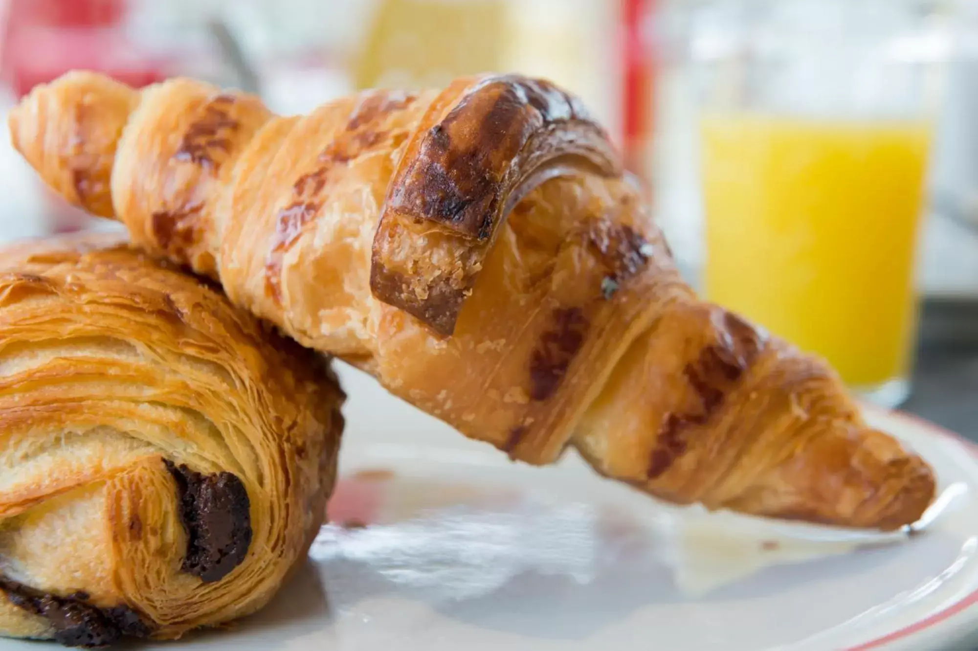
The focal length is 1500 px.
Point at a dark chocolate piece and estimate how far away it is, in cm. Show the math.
Location: (212, 521)
Edges: (202, 474), (223, 577)
Span in the image = sqrt((223 - 202)^2 + (577 - 474)^2) = 105 px
Physical span: about 1.7 cm
Depth = focal length * physical span / span in the image = 1500 * 1.7 / 105 = 24.3 cm
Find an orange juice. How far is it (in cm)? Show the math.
Location: (817, 234)
Edges: (761, 116), (888, 380)
Span in the image = sqrt((888 - 761)^2 + (380 - 116)^2) = 293 px
Physical span: about 8.1 cm
Depth = focal length * physical span / span in the image = 1500 * 8.1 / 293 = 41.5 cm
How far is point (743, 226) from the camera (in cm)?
42.4
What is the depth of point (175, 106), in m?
0.268
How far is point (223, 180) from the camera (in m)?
0.260
